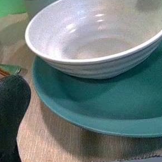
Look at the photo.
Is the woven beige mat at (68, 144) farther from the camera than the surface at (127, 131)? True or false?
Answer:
True
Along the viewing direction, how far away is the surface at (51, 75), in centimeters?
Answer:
25.4cm
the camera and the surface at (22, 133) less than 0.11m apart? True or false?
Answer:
False
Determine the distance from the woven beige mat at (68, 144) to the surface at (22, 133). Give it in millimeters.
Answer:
52mm
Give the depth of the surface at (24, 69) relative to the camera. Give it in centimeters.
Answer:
30.7cm
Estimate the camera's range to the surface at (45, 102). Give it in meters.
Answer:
0.213m
